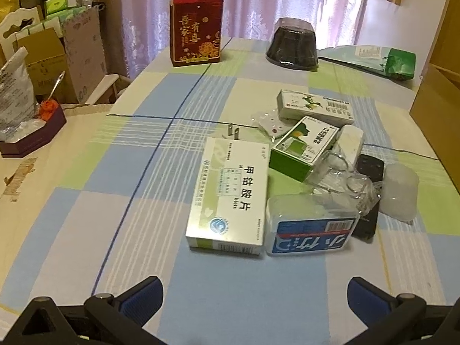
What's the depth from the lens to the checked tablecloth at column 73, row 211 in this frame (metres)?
0.27 metres
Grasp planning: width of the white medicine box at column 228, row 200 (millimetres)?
69 millimetres
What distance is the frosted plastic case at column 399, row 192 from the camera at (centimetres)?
36 centimetres
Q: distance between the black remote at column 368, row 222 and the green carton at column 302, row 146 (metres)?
0.13 metres
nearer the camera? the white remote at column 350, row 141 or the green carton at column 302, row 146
the green carton
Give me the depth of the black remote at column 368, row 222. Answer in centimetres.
29 centimetres
